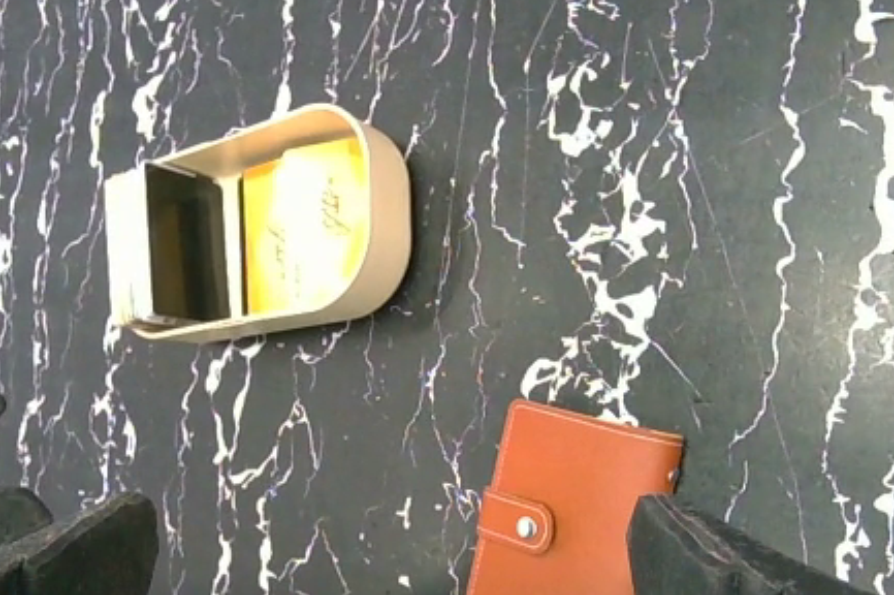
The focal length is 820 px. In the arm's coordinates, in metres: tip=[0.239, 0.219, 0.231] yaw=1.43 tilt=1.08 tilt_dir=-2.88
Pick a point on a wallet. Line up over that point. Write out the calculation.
Wallet: pixel (550, 589)
Going straight down, the gripper lands at: (720, 486)
Gap right in the picture ≈ -0.066 m
Gap up in the picture ≈ -0.045 m
Picture right, in the arm's axes = (cos(yaw), sin(yaw)) = (cos(1.43), sin(1.43)) = (0.140, 0.990)
Picture up, in the arm's axes = (-sin(yaw), cos(yaw)) = (-0.990, 0.140)
Move = gap right × picture right + gap up × picture up = -0.066 × (0.140, 0.990) + (-0.045) × (-0.990, 0.140) = (0.035, -0.072) m
New position = tip + move = (0.239, 0.219) + (0.035, -0.072) = (0.274, 0.147) m
Length of the move = √(0.035² + (-0.072)²) = 0.080 m
Already lined up (within 0.02 m)? 0.080 ≥ 0.02, so no
